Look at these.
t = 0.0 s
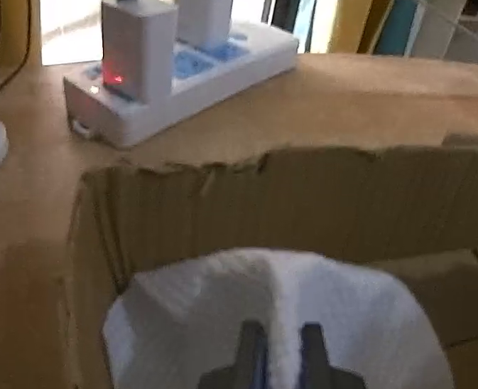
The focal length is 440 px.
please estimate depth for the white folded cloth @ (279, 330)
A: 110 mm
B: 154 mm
A
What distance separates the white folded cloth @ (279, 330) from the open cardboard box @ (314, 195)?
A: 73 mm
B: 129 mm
A
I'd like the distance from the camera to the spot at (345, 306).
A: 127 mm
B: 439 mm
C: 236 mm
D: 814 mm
A
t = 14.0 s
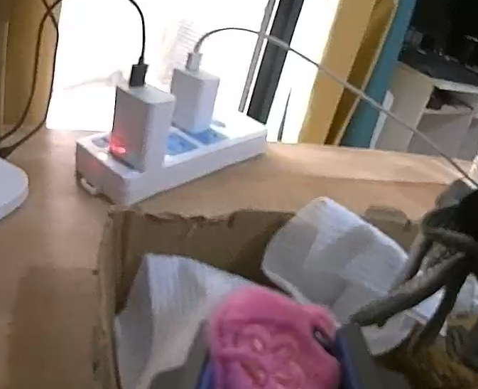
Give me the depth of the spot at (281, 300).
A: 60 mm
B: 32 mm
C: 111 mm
C
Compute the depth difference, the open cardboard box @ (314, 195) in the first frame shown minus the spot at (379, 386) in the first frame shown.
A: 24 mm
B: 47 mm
B
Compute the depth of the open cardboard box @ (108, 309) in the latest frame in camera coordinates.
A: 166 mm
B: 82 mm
A
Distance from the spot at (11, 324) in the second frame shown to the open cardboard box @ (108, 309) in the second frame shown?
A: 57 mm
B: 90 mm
B
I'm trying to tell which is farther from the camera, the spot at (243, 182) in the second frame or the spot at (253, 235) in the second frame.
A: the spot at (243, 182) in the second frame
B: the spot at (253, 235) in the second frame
A
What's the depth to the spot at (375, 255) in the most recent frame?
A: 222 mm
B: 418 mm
A
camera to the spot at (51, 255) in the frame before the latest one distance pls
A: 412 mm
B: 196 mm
B
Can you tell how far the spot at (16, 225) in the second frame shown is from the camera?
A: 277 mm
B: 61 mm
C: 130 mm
A
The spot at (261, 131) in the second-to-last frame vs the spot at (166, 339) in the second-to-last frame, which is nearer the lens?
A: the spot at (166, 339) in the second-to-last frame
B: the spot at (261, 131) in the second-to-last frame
A
